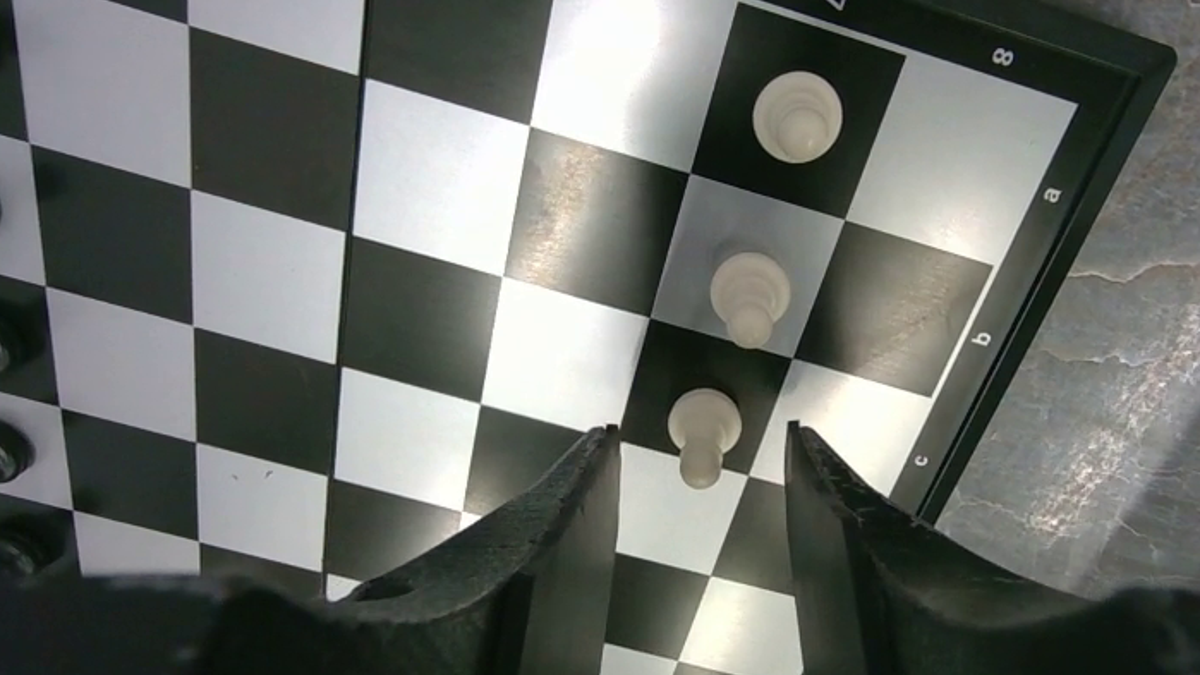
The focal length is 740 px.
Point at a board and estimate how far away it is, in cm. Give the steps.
Pixel: (280, 265)
Opposite edges: (36, 349), (1024, 349)
Span in pixels = 1024 - 36 = 988 px
Actual span: about 21.8 cm
Depth = focal length * actual span / span in pixels = 740 * 21.8 / 988 = 16.3 cm
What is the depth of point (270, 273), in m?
0.156
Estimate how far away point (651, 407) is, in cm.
16.6
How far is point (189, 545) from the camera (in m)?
0.189
